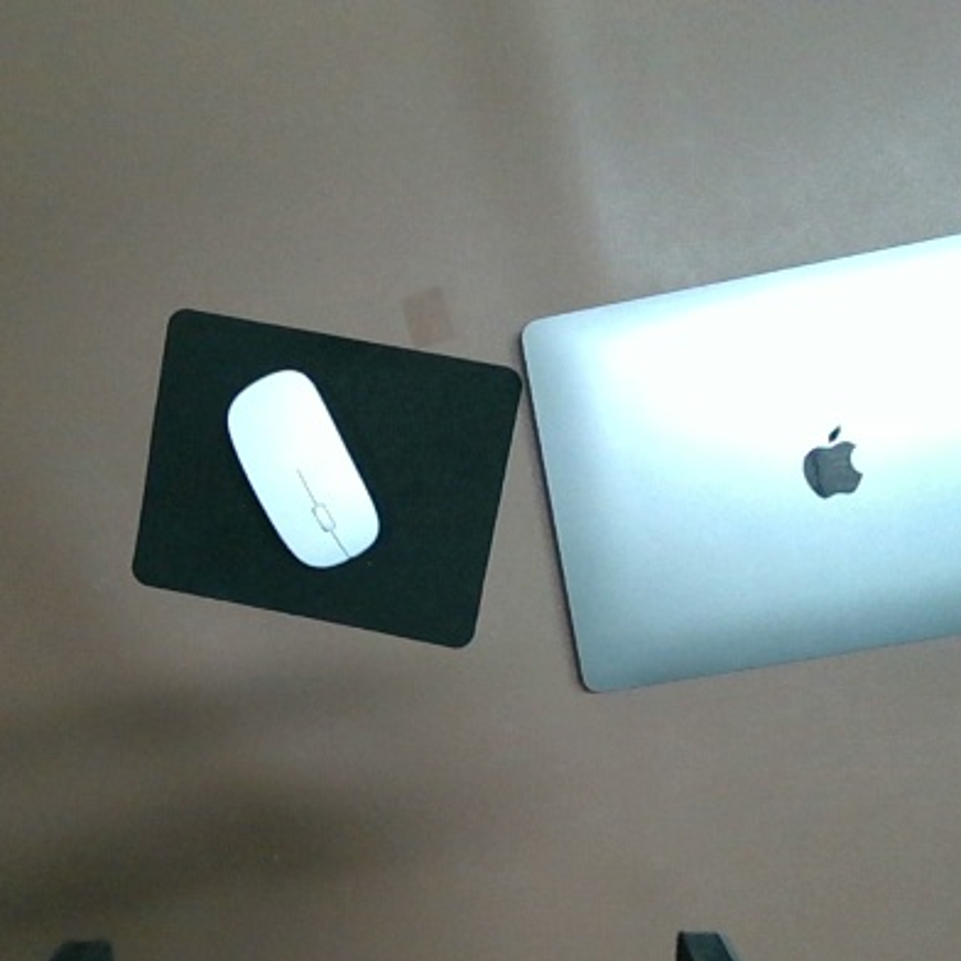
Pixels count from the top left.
Please estimate how far the silver-grey laptop lies ahead of the gripper tips along its pointing axis.
A: 359 millimeters B: 223 millimeters
=> A
Would you need to slide right to line up with the silver-grey laptop?
A: No B: Yes
=> B
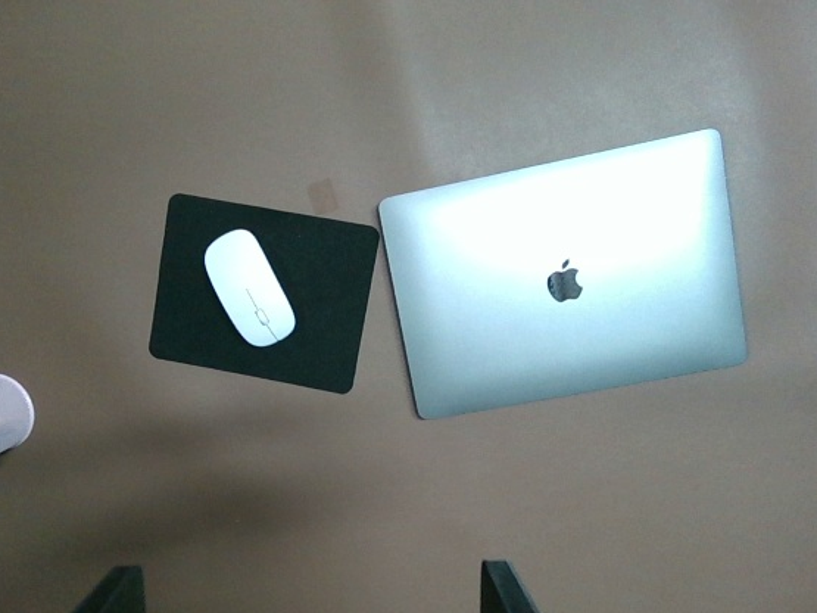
Please estimate how far the silver-grey laptop lies ahead of the gripper tips along its pointing axis.
A: 723 millimeters B: 91 millimeters C: 181 millimeters D: 362 millimeters
=> D
Would you need to slide right to line up with the silver-grey laptop?
A: Yes B: No
=> A
